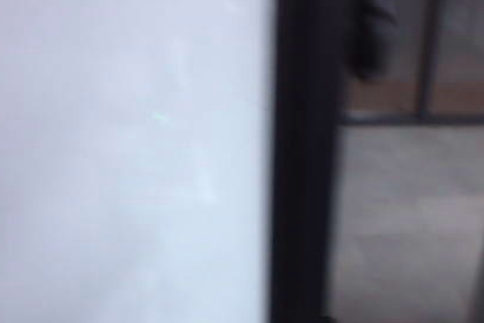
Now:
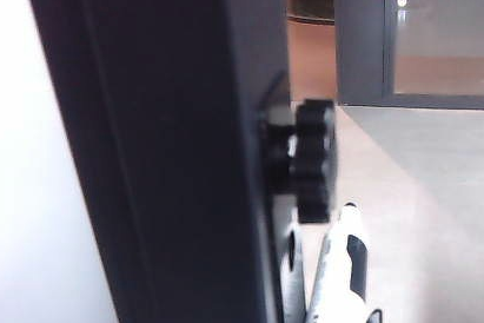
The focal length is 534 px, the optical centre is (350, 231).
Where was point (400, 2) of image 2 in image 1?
hidden
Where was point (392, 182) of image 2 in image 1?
hidden
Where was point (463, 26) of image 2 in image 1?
hidden
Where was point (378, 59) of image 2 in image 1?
hidden
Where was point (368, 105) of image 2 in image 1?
hidden
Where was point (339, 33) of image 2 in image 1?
hidden
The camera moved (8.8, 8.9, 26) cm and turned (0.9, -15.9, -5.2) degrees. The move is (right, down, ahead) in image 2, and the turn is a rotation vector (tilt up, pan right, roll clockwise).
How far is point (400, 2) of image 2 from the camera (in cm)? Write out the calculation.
In image 1: hidden, so can't triangulate
Depth ~ 264.9 cm
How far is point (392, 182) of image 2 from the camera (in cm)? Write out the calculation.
In image 1: hidden, so can't triangulate
Depth ~ 211.0 cm
